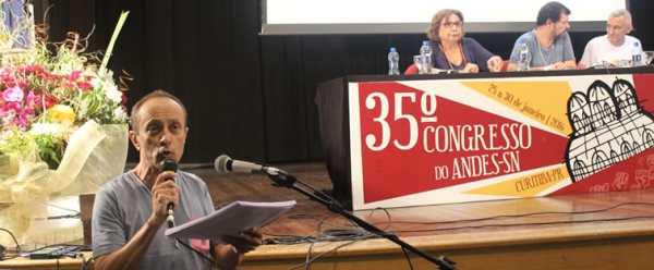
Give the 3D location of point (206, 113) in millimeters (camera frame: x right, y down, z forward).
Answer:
(-1243, -219, 6426)

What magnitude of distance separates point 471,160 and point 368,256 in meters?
1.29

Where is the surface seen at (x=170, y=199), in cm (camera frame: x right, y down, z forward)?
(-30, 13, 121)

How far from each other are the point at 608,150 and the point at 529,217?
39.8 inches

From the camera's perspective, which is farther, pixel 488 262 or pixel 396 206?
pixel 396 206

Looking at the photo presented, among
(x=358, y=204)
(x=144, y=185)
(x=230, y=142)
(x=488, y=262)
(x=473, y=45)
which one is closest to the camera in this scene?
(x=144, y=185)

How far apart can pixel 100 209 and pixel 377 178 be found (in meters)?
1.79

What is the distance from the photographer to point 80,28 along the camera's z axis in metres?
5.64

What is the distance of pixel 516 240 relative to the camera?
2090 millimetres

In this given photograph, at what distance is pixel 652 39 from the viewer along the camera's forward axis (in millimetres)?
7535

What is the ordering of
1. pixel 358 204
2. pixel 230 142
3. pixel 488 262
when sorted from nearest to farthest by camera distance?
pixel 488 262, pixel 358 204, pixel 230 142

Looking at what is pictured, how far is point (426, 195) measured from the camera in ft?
10.1

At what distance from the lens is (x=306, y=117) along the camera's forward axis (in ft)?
22.2

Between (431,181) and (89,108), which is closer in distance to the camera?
(89,108)

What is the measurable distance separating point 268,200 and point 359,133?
86 centimetres

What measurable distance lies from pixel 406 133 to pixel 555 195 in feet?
2.89

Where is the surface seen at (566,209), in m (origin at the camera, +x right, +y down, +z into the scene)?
(1.06, 0.33, 2.76)

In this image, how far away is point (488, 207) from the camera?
2928 mm

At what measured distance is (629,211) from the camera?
8.57 ft

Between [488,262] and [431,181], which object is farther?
[431,181]

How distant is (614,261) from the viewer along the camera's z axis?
2174 millimetres

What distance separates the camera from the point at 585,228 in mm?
2240

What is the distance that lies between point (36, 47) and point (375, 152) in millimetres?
1543
